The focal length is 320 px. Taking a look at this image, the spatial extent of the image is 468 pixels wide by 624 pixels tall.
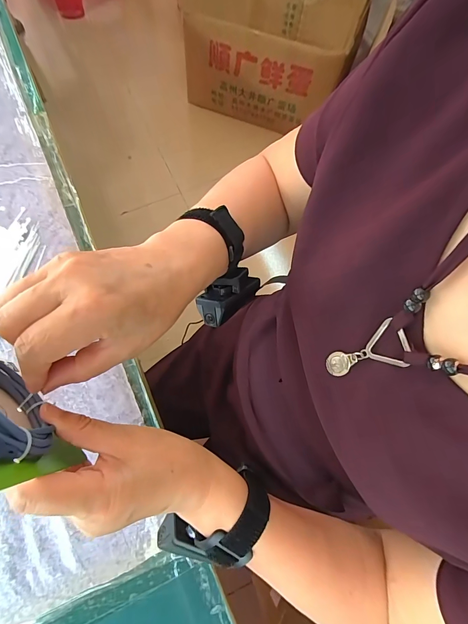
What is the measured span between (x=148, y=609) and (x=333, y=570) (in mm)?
184

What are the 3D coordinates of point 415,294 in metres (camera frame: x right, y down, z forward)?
(0.103, -0.007, 0.195)

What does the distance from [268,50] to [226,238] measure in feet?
4.095

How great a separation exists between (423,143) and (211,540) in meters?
0.285

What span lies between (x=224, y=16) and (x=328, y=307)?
1.318m

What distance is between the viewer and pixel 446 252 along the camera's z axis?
0.604 feet

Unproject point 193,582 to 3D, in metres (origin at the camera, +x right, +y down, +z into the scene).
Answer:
(-0.041, 0.264, 0.277)

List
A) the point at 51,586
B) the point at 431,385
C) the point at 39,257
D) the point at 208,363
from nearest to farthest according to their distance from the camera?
the point at 431,385, the point at 51,586, the point at 39,257, the point at 208,363

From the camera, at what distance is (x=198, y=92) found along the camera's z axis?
56.15 inches

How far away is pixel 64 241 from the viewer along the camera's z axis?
15.59 inches

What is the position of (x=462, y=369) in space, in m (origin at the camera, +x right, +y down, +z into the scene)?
(0.119, 0.033, 0.175)

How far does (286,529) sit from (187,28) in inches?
58.78

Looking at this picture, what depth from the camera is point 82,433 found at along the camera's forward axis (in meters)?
0.185

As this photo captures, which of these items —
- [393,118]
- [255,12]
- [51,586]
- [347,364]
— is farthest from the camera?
[255,12]

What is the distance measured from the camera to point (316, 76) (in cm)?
124.6

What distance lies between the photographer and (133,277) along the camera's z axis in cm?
19.2

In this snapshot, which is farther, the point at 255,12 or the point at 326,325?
the point at 255,12

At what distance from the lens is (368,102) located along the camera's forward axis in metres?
0.216

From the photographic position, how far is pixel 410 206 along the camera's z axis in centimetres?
19.8

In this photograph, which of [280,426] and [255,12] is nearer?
[280,426]

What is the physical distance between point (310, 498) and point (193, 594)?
158 millimetres

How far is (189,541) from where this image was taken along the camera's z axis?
0.239m

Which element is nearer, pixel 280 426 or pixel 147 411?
pixel 147 411
